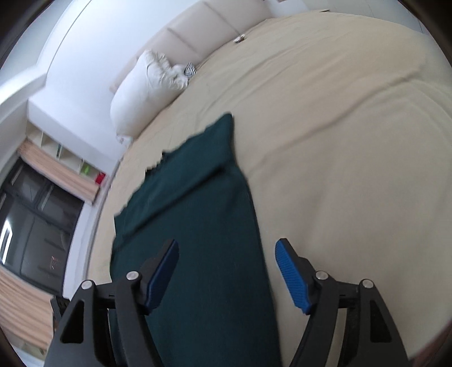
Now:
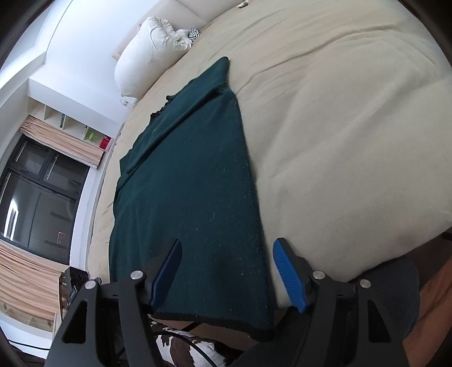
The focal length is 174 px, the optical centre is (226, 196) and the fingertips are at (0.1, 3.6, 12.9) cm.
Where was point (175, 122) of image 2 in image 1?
[173, 196]
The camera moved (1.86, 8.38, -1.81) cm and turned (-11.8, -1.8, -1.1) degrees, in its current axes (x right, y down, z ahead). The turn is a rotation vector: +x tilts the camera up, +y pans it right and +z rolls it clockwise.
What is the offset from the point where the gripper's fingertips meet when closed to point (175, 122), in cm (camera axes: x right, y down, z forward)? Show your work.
In image 1: (173, 196)
Lens distortion: too large to triangulate
Depth by eye ≈ 30.2 cm
Right of the camera ≈ -9.9 cm
Down from the camera ≈ -14.4 cm
Offset = (right, down, depth) − fingertips = (-9.9, -14.4, 30.2) − (0.1, 3.6, 12.9) = (-10.0, -18.0, 17.3) cm
Would the fingertips close on that exact spot? no
